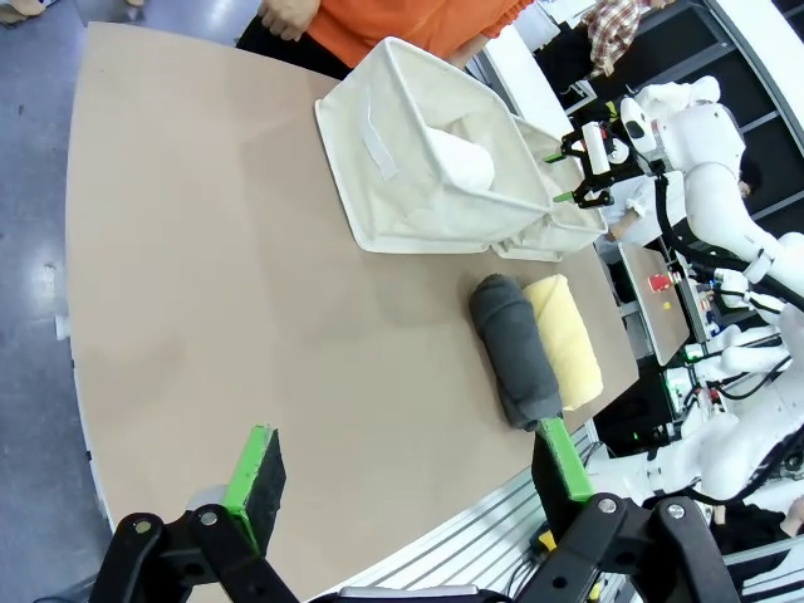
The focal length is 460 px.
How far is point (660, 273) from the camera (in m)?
2.393
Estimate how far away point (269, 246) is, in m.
0.421
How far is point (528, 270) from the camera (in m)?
0.798
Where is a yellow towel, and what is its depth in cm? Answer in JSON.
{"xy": [562, 329], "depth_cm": 69.2}
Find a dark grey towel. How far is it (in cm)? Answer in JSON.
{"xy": [504, 319], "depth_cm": 57.2}
